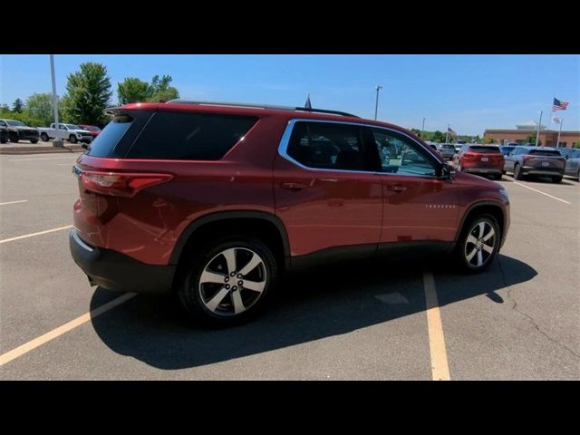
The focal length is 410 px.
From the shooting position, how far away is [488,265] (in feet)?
16.6

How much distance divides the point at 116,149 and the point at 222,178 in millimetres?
796

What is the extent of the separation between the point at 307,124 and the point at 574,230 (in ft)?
22.2

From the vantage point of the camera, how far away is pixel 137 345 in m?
3.08

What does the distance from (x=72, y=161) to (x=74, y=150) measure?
10704mm

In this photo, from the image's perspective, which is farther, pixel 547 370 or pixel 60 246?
pixel 60 246

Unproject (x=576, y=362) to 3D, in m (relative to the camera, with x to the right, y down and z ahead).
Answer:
(2.16, 1.09, 3.07)

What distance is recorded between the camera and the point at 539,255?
5.92 m

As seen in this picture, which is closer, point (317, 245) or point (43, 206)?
point (317, 245)

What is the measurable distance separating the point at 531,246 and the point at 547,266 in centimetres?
113

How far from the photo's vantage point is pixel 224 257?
10.7 feet

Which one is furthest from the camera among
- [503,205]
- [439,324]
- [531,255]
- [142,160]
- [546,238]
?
[546,238]

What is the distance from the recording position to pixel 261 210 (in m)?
3.27

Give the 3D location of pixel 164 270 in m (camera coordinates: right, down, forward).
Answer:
(-0.94, 0.40, 3.06)

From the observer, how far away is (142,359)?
290cm

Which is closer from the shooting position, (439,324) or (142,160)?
(142,160)

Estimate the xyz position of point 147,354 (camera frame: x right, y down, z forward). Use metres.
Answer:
(-1.04, 1.00, 2.96)

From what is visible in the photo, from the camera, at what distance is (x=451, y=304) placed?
4.04 metres

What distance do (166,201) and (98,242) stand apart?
60 centimetres

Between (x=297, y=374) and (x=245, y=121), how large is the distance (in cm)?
200

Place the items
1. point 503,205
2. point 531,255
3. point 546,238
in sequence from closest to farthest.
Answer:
point 503,205
point 531,255
point 546,238

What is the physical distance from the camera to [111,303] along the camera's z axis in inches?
150

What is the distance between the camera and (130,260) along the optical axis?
9.80 feet
